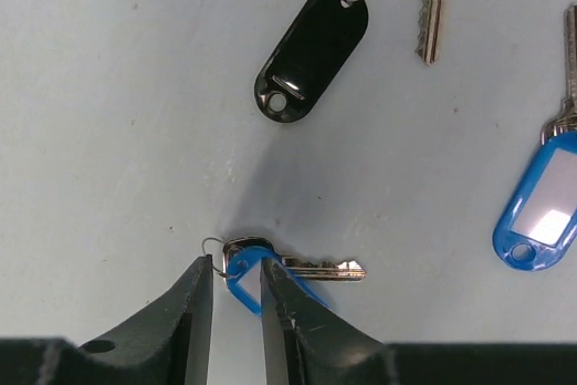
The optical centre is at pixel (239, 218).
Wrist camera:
Assuming camera axes x right, y up, z backward, what's the position vector of the blue-tagged key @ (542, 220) with respect to the gripper fingertips, in inches? Answer: (4.0, 0.6, 0.3)
With x right, y up, z backward as the camera axes, give the position of the black tag relative to the gripper's fingertips in inches. Answer: (1.2, 3.1, 0.3)
